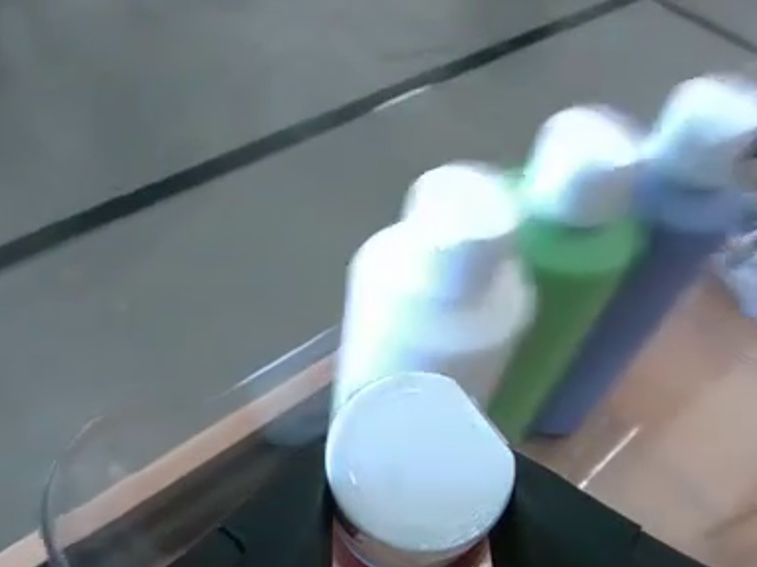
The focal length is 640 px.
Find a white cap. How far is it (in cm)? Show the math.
Pixel: (585, 157)
Endpoints: (567, 224), (596, 107)
Apparent size = sqrt((596 - 567)^2 + (224 - 107)^2) = 121 px
Actual size: about 3.4 cm
Distance from the camera = focal length * actual size / apparent size = 640 * 3.4 / 121 = 18.0 cm
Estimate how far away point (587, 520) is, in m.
0.08
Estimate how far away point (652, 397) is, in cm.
33.3
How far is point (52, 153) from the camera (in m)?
1.66
